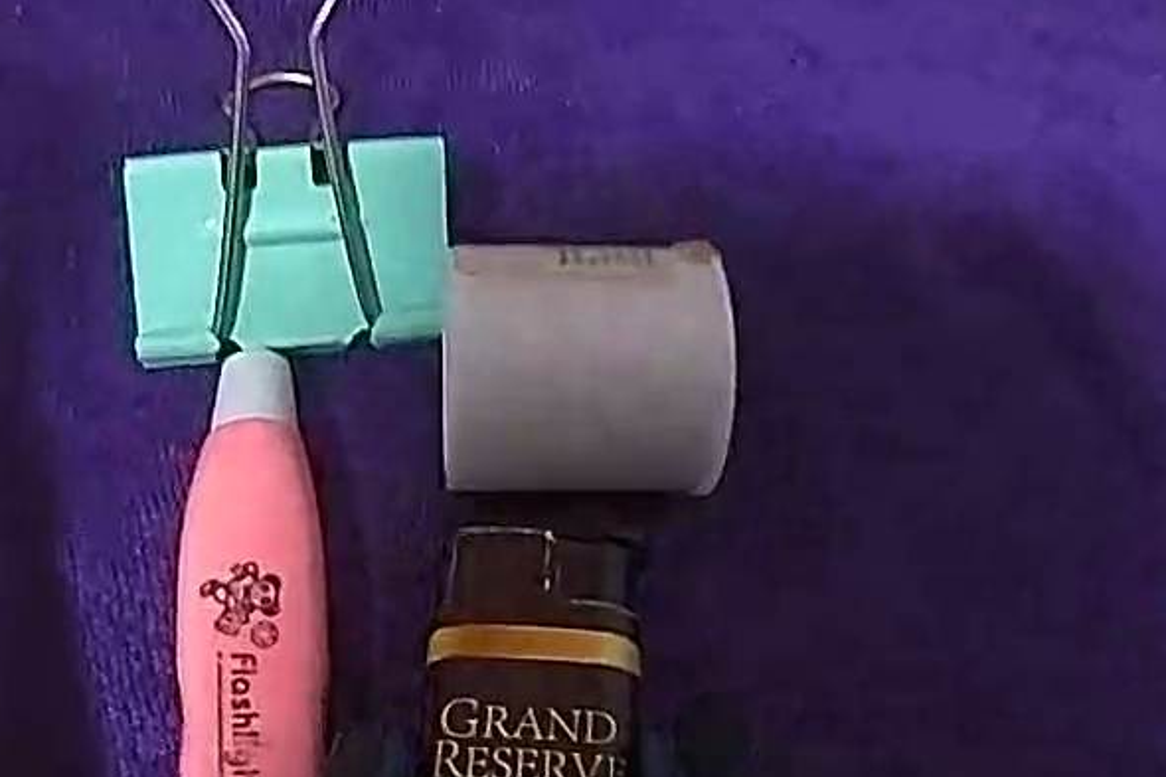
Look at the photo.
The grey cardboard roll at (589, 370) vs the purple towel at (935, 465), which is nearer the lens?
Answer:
grey cardboard roll
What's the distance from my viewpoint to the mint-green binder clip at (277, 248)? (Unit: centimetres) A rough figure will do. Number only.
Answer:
15
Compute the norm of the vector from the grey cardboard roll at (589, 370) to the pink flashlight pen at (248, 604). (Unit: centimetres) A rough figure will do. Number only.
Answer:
4
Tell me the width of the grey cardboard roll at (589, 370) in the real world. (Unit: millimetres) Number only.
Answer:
32
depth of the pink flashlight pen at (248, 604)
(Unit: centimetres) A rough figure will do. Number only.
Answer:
13
